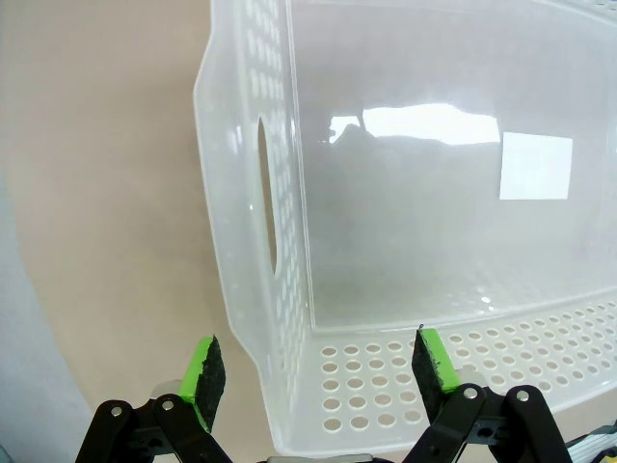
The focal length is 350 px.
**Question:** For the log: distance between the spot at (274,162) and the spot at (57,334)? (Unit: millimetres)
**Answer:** approx 210 millimetres

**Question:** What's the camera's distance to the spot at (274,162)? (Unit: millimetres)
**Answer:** The camera is 135 millimetres from the spot at (274,162).

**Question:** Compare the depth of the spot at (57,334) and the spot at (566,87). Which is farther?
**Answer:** The spot at (57,334), I'd say.

